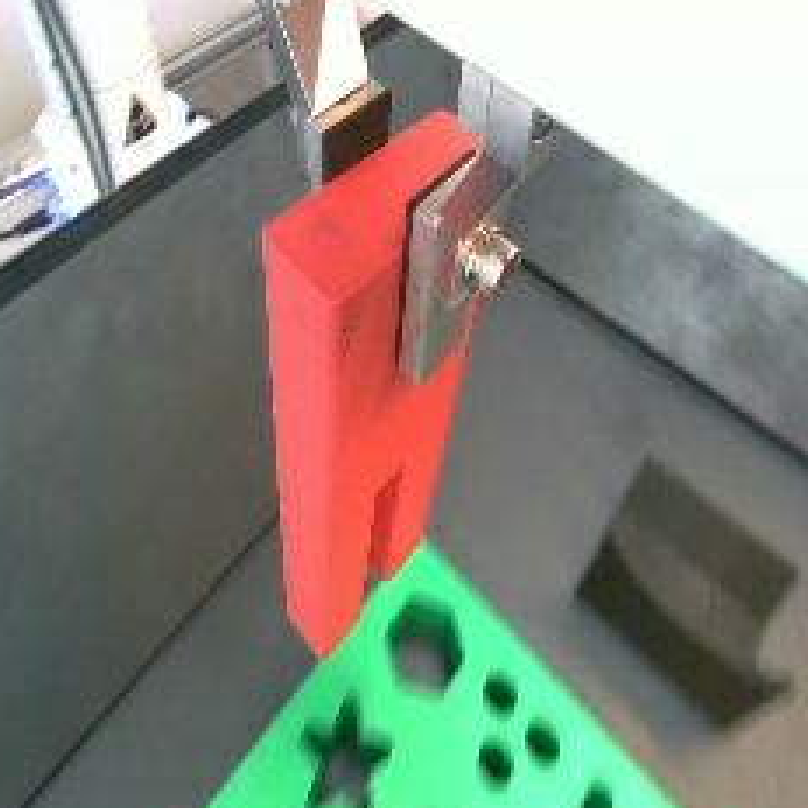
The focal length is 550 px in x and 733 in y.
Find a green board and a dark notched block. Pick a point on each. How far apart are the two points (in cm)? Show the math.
Green board: at (431, 729), depth ≈ 33.7 cm
Dark notched block: at (680, 578), depth ≈ 43.1 cm
Gap in the image plane ≈ 21.7 cm
Depth gap = 43.1 - 33.7 = 9.4 cm
Straight-line distance = √(gap in the image plane² + depth gap²) = √(21.7² + 9.4²) = 23.6 cm
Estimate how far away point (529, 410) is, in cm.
51.7
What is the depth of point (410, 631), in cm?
41.1
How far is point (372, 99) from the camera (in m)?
0.14
